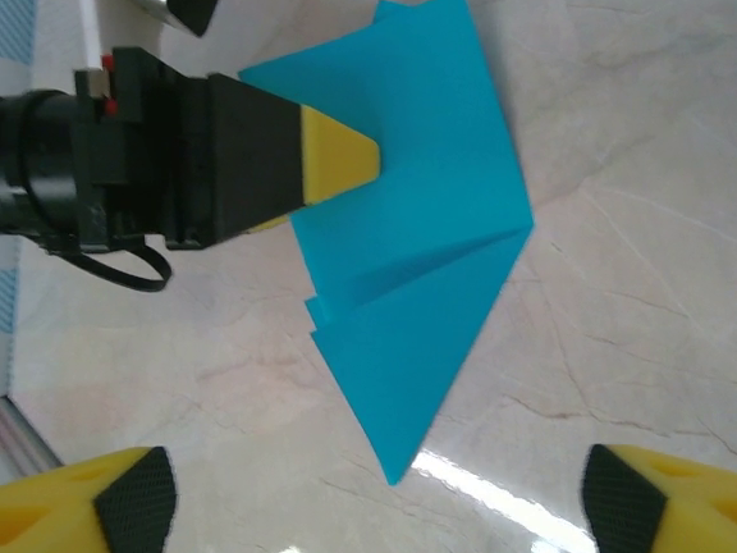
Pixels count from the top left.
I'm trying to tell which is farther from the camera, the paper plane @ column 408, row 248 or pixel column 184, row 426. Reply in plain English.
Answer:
Ranking the paper plane @ column 408, row 248 and pixel column 184, row 426 by depth, the farther comes out as pixel column 184, row 426.
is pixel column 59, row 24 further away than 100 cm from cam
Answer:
no
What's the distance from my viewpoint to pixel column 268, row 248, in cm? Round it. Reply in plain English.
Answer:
The z-distance from the camera to pixel column 268, row 248 is 29 cm.
